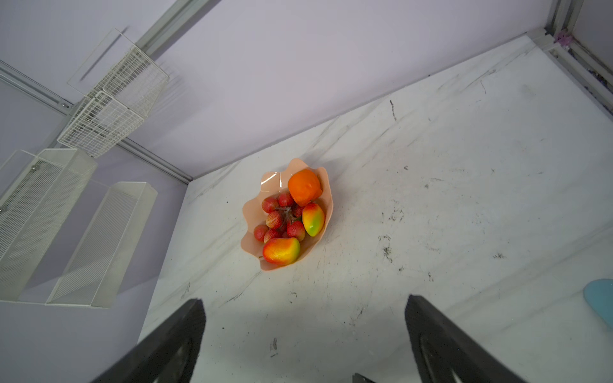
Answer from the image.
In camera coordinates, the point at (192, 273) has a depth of 65.1cm.
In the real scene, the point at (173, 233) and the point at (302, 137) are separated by 59.2cm, point to point.
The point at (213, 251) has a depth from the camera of 64.9cm.
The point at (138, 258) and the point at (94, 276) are 13.5cm apart.
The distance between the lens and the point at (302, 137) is 67.0cm.
